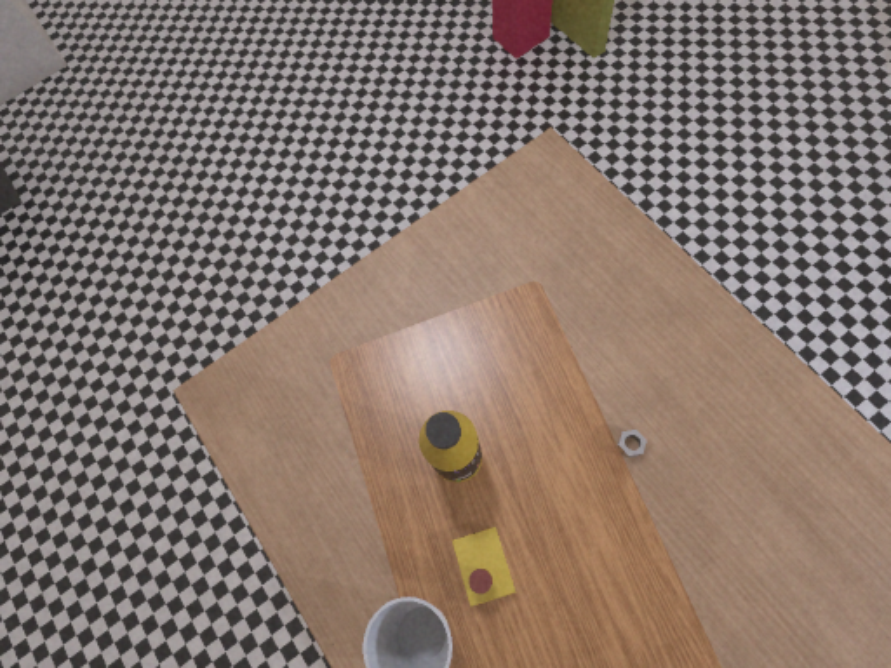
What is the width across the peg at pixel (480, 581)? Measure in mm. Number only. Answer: 22
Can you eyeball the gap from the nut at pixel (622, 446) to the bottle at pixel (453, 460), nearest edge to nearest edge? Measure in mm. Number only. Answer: 143
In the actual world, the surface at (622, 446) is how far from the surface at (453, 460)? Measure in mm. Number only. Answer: 198
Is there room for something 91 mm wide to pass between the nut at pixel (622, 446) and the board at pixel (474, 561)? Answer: yes
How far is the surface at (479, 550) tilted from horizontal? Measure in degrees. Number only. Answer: 0
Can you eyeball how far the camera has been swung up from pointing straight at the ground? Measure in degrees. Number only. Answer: 22
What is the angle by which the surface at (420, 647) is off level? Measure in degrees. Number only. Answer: 0
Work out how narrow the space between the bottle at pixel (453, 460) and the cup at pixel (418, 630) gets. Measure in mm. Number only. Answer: 111
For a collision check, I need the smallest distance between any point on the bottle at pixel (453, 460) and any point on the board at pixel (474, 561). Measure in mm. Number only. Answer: 54
